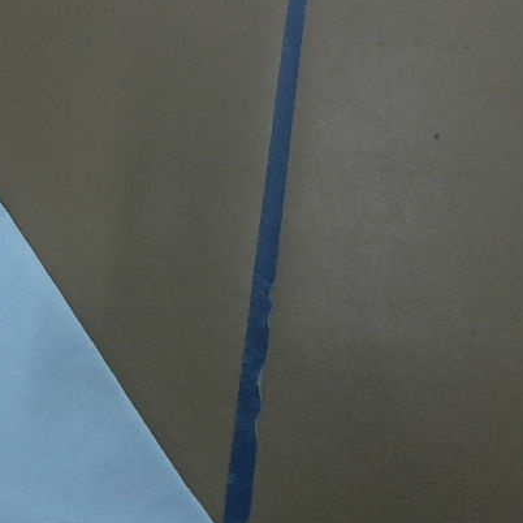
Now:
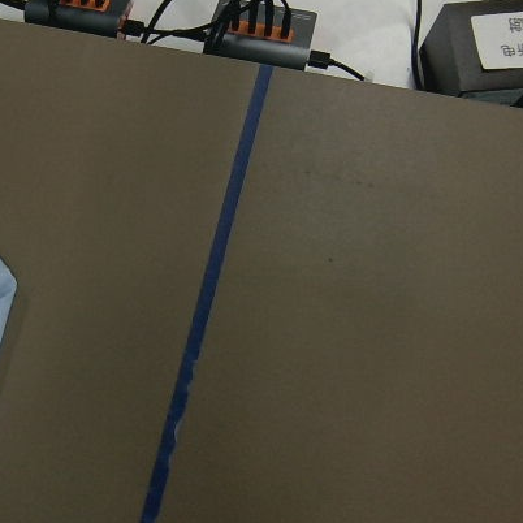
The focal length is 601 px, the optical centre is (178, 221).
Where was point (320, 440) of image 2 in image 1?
[475, 370]
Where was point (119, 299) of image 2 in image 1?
[151, 218]
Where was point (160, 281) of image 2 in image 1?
[206, 189]
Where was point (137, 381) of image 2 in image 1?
[189, 320]
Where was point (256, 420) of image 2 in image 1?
[374, 354]
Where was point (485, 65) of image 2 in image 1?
out of view
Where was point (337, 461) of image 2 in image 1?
[508, 398]
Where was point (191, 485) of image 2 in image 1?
[291, 461]
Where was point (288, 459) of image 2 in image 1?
[432, 404]
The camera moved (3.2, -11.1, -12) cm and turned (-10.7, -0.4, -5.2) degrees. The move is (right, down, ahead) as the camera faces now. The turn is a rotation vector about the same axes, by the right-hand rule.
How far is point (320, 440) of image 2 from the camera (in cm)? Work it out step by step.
Same point in image 1: (475, 370)
Lens distortion: small
With the camera's turn undone = (475, 370) rotated by (10.7, 0.4, 5.2) degrees = (461, 281)
Disparity in y = 281 - 440 = -159 px
Pixels from centre = 281 - 221 = 60 px
Depth = (focal length · move down - pixels from centre · move ahead) / disparity = (601 · (-11.1) - 60 · (-12)) / (-159) = (-6671.1 - (-720)) / (-159) = -5951.1 / (-159) = 37.4 cm
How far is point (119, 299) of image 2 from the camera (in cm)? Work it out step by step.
Same point in image 1: (151, 218)
Lens distortion: small
With the camera's turn undone = (151, 218) rotated by (10.7, 0.4, 5.2) degrees = (160, 102)
Disparity in y = 102 - 299 = -197 px
Pixels from centre = 102 - 221 = -119 px
Depth = (focal length · move down - pixels from centre · move ahead) / disparity = (601 · (-11.1) - (-119) · (-12)) / (-197) = (-6671.1 - 1428) / (-197) = -8099.1 / (-197) = 41.1 cm
